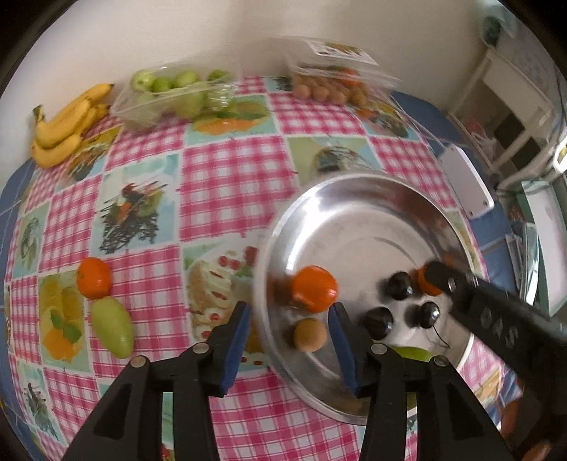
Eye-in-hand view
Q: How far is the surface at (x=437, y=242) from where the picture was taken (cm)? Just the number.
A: 20.3
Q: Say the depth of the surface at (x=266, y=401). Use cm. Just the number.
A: 14.5
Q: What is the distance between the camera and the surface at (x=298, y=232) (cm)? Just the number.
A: 18.6
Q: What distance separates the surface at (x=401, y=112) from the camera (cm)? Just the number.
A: 29.5
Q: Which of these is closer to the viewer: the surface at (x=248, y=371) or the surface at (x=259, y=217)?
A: surface at (x=248, y=371)
